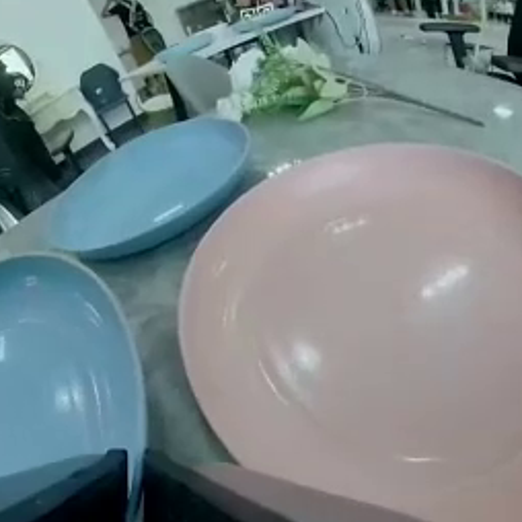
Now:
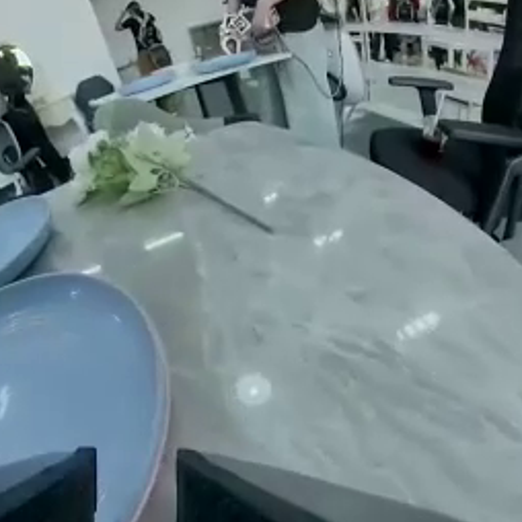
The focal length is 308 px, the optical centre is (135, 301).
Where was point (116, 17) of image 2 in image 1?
[102, 6]
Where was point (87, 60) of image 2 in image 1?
[86, 50]
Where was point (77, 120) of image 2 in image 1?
[87, 110]
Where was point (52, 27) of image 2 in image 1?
[46, 21]
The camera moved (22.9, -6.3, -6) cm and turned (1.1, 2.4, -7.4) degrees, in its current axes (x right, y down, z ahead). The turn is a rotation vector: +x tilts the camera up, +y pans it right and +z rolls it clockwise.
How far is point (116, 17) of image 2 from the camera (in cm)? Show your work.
Match in image 1: (102, 6)
Lens distortion: too large to triangulate
Estimated depth ≈ 367.9 cm
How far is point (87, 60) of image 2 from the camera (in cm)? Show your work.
Match in image 1: (86, 50)
Lens distortion: too large to triangulate
Estimated depth ≈ 279.2 cm
